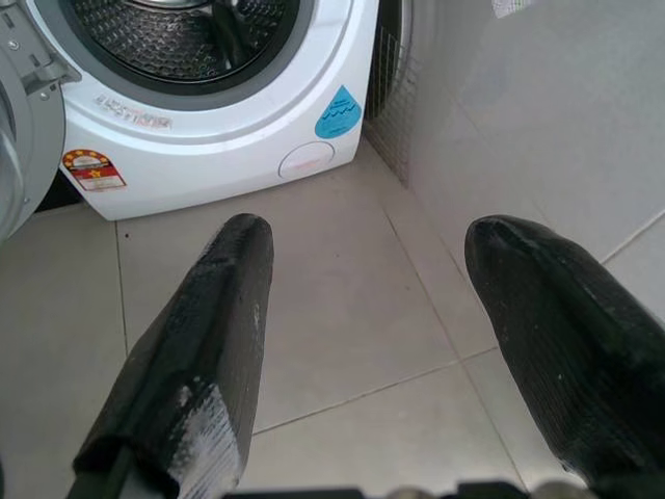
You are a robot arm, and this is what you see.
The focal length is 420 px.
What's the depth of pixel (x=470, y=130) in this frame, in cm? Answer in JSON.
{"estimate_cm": 68.2}

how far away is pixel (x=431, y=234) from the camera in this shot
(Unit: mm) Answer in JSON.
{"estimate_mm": 901}

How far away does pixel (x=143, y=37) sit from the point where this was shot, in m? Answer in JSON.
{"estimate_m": 0.818}

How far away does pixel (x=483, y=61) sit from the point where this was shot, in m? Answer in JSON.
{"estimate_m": 0.608}

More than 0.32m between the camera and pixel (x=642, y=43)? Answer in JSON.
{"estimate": true}

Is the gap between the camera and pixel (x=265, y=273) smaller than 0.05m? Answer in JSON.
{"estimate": false}

